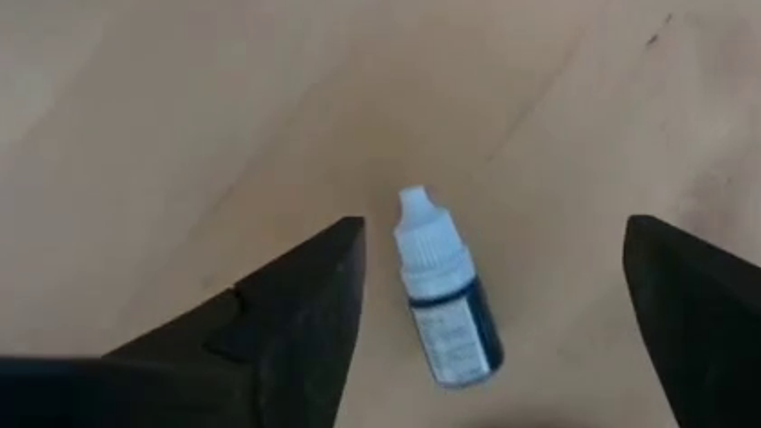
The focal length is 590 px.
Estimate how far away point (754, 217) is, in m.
0.169
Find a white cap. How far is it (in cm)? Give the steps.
Location: (438, 271)
Opposite edges: (410, 188), (446, 295)
Size in pixels = sqrt((446 - 410)^2 + (295 - 188)^2) = 113 px
Real size ≈ 2.8 cm
Distance from the camera = focal length * real size / size in pixels = 590 * 2.8 / 113 = 14.6 cm
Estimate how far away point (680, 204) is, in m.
0.166
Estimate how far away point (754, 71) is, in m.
0.167
